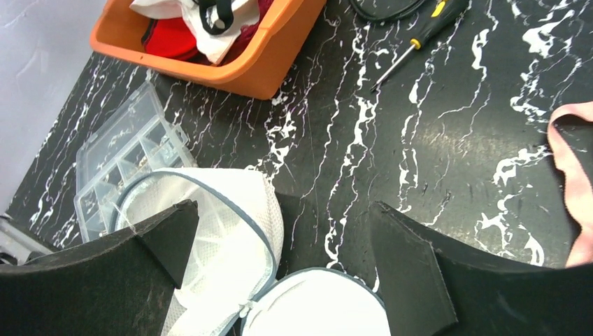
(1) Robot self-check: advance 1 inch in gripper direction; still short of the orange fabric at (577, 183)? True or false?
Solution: true
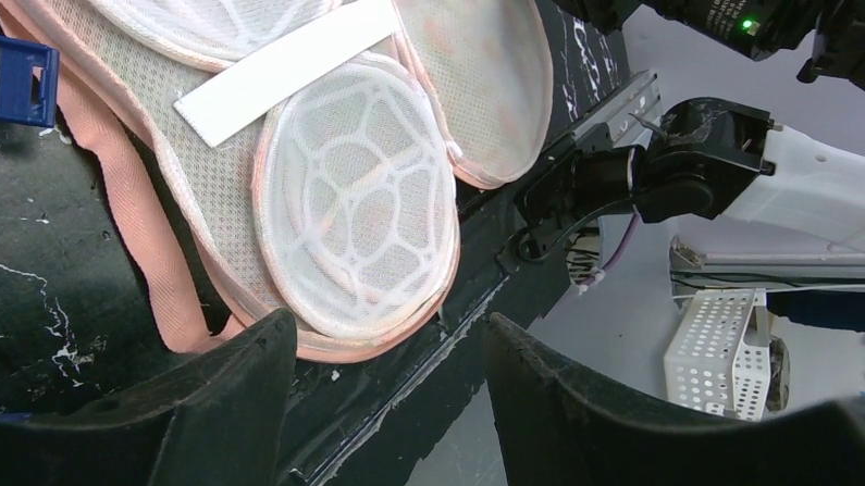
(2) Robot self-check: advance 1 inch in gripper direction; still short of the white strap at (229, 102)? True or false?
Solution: true
